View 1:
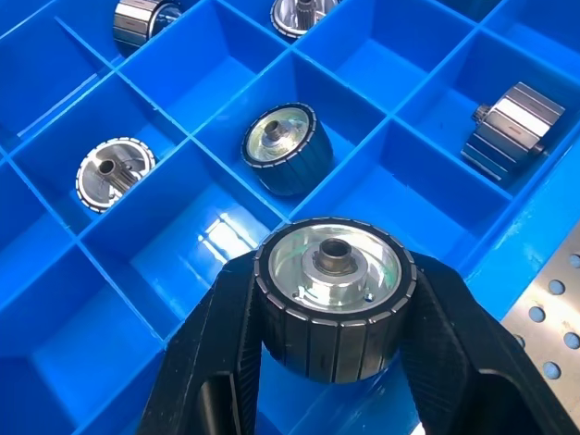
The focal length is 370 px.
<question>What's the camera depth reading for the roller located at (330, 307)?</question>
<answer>Roughly 2.9 in.</answer>
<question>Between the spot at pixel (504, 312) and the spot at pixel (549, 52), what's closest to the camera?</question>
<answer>Should be the spot at pixel (504, 312).</answer>
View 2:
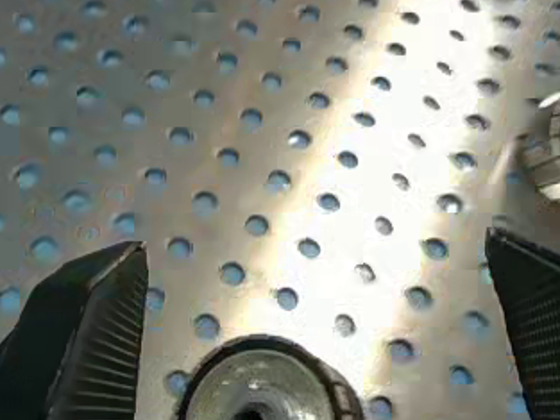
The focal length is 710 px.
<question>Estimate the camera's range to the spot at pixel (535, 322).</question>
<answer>3.7 in from the camera.</answer>
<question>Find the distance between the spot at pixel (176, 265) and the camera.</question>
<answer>7.8 in or so.</answer>
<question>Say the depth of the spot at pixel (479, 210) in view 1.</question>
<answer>That's 5.6 in.</answer>
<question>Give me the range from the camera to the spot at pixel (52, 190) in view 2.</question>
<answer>The spot at pixel (52, 190) in view 2 sits about 8.0 in away.</answer>
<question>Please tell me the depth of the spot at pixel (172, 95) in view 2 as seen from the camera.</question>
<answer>That's 8.7 in.</answer>
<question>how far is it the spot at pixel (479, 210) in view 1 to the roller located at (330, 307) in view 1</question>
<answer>It comes to 3.8 in.</answer>
